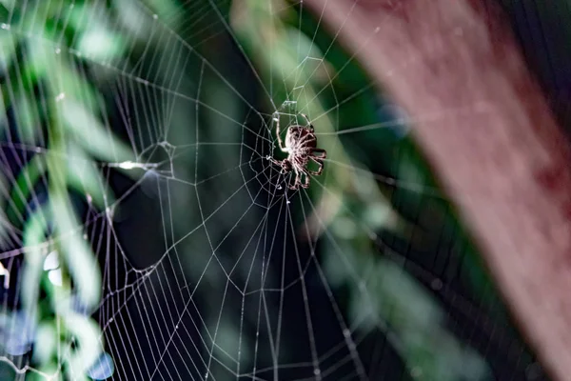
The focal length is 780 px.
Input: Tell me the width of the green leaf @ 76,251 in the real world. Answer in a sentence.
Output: The width of the green leaf @ 76,251 is 11 mm.
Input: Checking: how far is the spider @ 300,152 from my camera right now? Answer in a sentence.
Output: The depth of the spider @ 300,152 is 283 mm.
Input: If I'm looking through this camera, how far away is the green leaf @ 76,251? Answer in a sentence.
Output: The distance between the lens and the green leaf @ 76,251 is 287 mm.
